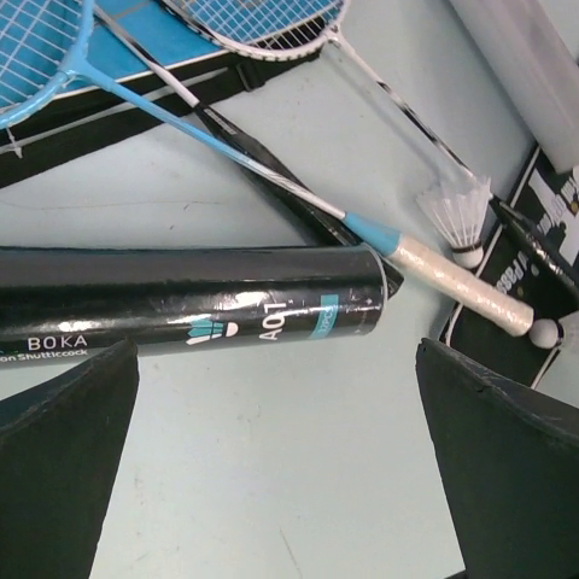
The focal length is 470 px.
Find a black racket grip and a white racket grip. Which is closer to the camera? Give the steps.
Black racket grip: pixel (326, 228), depth ≈ 36.1 cm
White racket grip: pixel (512, 314), depth ≈ 41.6 cm
Depths: 36.1 < 41.6
Closer to the camera: black racket grip
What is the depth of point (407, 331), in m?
0.406
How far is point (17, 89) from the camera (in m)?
0.281
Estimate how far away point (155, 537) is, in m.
0.291
